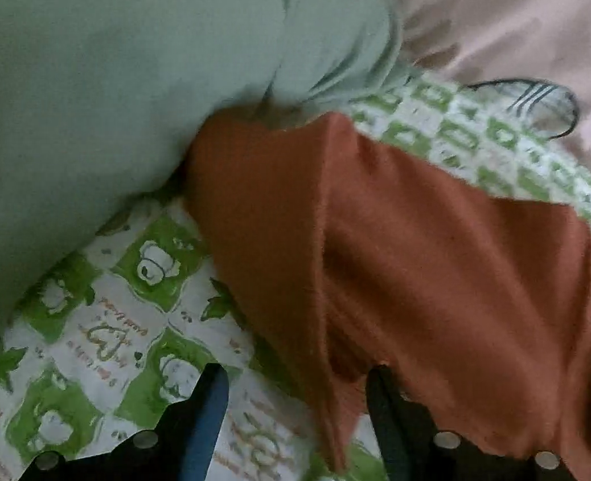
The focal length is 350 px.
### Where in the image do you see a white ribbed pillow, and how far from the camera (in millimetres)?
This photo doesn't show any white ribbed pillow.

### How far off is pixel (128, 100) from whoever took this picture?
123 millimetres.

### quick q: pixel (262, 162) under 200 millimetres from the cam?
Yes.

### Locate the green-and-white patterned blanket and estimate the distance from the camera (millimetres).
(88, 331), 125 millimetres

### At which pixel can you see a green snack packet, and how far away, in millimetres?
I can't spot any green snack packet.

